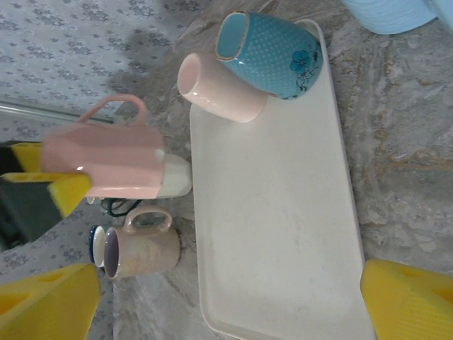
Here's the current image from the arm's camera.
> in camera coordinates (x right, y down, z forward), what is the position of the handle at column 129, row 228? use cm.
[-16.5, 9.8, 46.7]
> With the camera at the origin and axes x right, y down, z forward, what are the coordinates of the light blue ribbed mug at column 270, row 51 in cm?
[4.2, -11.8, 27.3]
